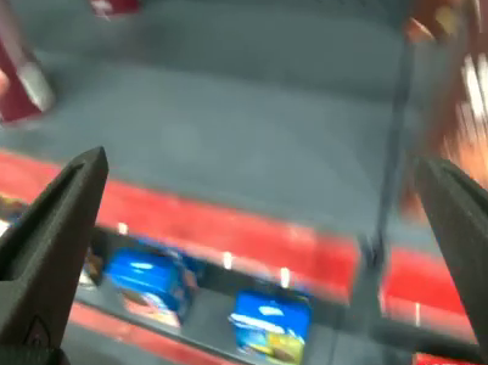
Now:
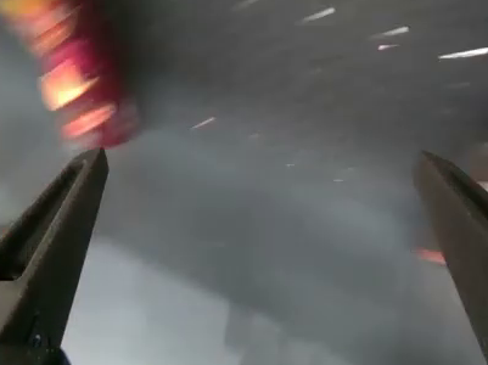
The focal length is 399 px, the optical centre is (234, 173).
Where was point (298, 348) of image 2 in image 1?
[304, 95]
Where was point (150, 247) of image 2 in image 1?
[165, 59]
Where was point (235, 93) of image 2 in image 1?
out of view
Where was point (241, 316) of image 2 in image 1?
[251, 85]
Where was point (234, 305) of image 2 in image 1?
[244, 80]
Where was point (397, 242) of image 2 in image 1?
[383, 26]
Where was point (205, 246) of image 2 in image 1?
[213, 51]
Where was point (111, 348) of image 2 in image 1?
[141, 116]
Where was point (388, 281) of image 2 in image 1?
[378, 50]
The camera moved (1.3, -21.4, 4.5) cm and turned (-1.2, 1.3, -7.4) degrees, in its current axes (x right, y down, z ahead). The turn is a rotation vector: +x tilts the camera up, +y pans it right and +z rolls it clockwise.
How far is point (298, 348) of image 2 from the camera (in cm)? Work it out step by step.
In image 1: (304, 95)
Lens distortion: small
Without the rotation = (304, 95) rotated by (1.2, -1.3, 7.4) degrees = (305, 96)
Disparity in y = 96 - 348 = -252 px
Pixels from centre = 96 - 173 = -77 px
Depth = (focal length * move down - pixels from centre * move ahead) / disparity = (399 * (-21.4) - (-77) * 4.5) / (-252) = (-8538.6 - (-346.5)) / (-252) = -8192.1 / (-252) = 32.5 cm
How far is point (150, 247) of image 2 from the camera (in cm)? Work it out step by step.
In image 1: (165, 59)
Lens distortion: small
Without the rotation = (165, 59) rotated by (1.2, -1.3, 7.4) degrees = (171, 41)
Disparity in y = 41 - 247 = -206 px
Pixels from centre = 41 - 173 = -132 px
Depth = (focal length * move down - pixels from centre * move ahead) / disparity = (399 * (-21.4) - (-132) * 4.5) / (-206) = (-8538.6 - (-594)) / (-206) = -7944.6 / (-206) = 38.6 cm
